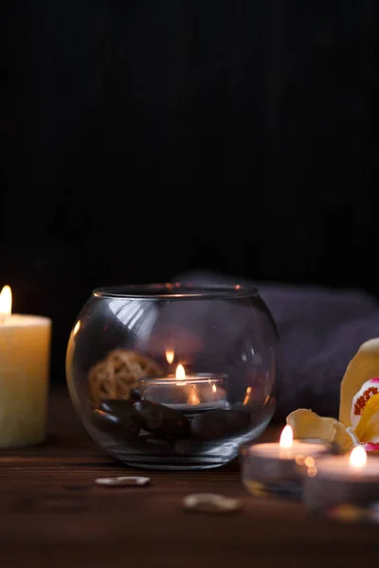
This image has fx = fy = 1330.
I'd like the distance from the camera to the yellow orchid petal at 311,425. Use inches. Roughly is fine. 25
how about the dark stone pebble at 220,424, is it farther than 41 inches from the camera No
What's the depth of the burning wick at 286,441 in this frame? Use inches. Roughly is fine. 23
Estimate the camera's range to the lit tealight candle in glass bowl at 279,464. Use inches. Roughly is fine. 22
